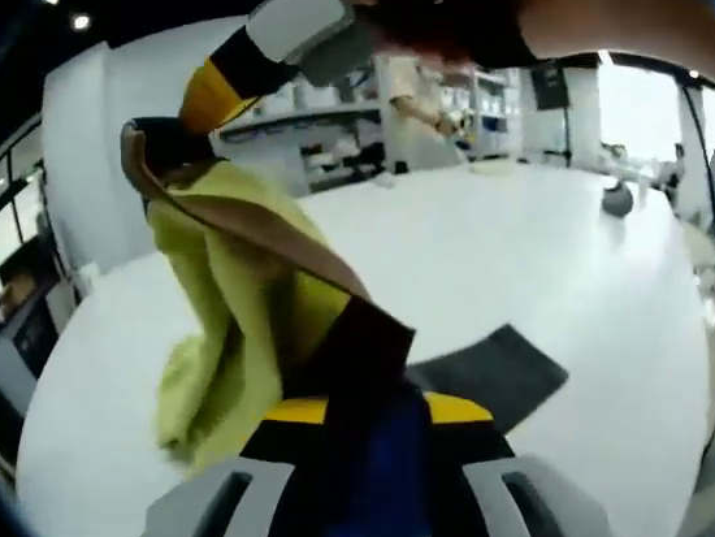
Estimate, in the real 3D scene, the distance from the spot at pixel (377,243) to the spot at pixel (451,234).
6 inches

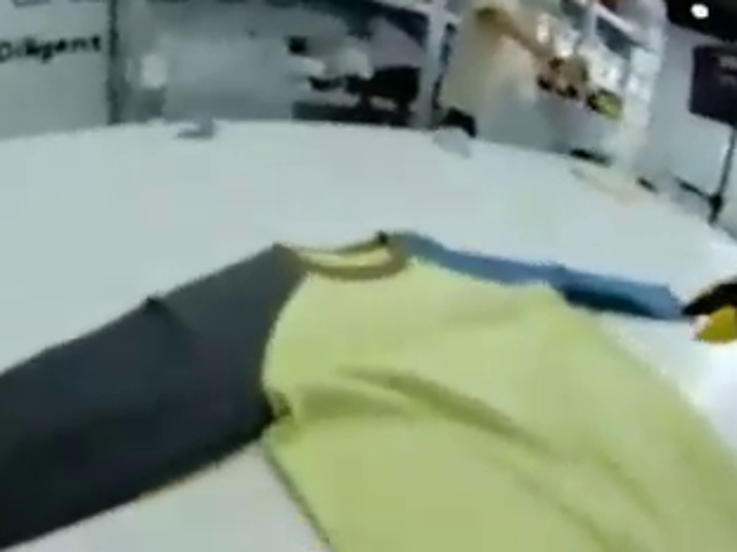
Estimate, in the real 3D scene, the distance from the spot at pixel (494,214) to the spot at pixel (643,344).
10 inches

